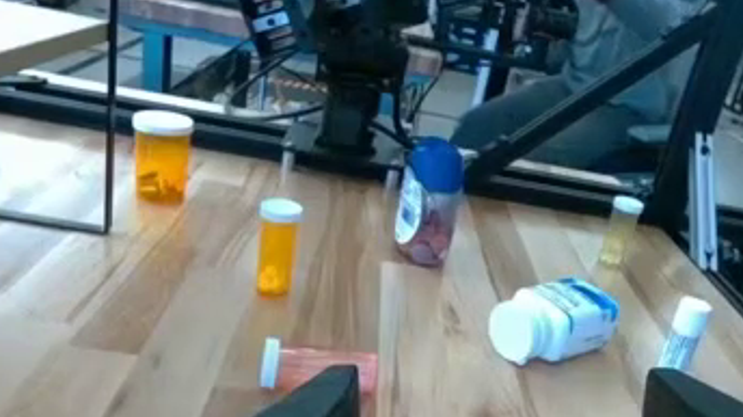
Q: If the image were flipped only top to bottom, which side of the white bottle @ (x=556, y=325) would the pink bottle @ (x=290, y=364) be on, left or right?
A: left
Q: Would pulling the pink bottle @ (x=290, y=364) toward the white bottle @ (x=556, y=325) mean dragging it to the left in the image?
A: no
